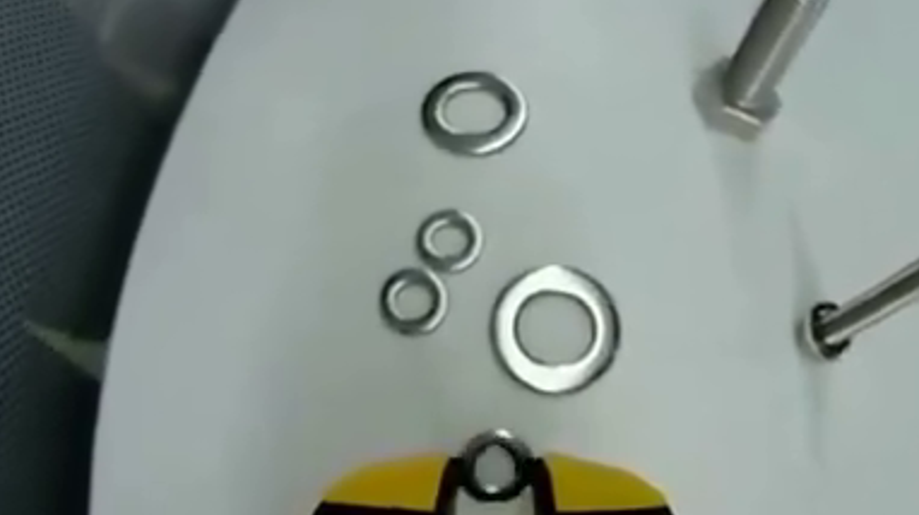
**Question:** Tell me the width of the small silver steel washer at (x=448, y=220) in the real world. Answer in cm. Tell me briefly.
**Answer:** I'd put it at 1.9 centimeters.

